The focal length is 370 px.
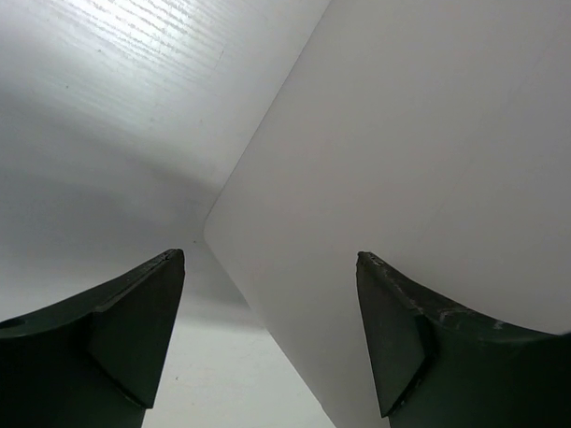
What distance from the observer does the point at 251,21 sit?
8.91 inches

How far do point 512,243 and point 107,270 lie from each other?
235 millimetres

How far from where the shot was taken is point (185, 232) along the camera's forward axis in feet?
0.866

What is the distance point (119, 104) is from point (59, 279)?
0.390 ft

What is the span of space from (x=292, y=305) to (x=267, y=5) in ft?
0.596

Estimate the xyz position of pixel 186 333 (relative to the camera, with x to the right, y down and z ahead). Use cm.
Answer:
(-8.3, 10.0, 30.4)

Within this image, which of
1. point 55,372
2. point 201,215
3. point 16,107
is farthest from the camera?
point 201,215

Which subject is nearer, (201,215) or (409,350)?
(409,350)

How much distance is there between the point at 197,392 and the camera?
13.41 inches

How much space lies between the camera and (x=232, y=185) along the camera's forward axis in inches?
10.08

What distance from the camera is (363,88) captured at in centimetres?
18.5

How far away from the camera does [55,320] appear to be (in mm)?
78

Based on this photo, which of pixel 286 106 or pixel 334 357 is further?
pixel 286 106

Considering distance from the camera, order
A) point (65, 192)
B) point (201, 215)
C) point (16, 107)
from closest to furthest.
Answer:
1. point (16, 107)
2. point (65, 192)
3. point (201, 215)

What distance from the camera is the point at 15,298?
0.733ft

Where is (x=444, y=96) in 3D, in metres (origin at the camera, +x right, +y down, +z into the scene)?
(0.063, -0.047, 0.146)

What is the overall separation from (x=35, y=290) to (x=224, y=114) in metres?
0.165

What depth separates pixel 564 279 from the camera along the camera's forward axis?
10.0 centimetres

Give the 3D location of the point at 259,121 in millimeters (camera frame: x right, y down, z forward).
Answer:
(-18, -65, 257)

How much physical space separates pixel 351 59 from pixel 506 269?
5.43 inches

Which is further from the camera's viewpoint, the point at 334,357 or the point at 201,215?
the point at 201,215

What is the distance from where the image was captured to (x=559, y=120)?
0.372 ft

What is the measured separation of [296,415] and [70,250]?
1.139ft
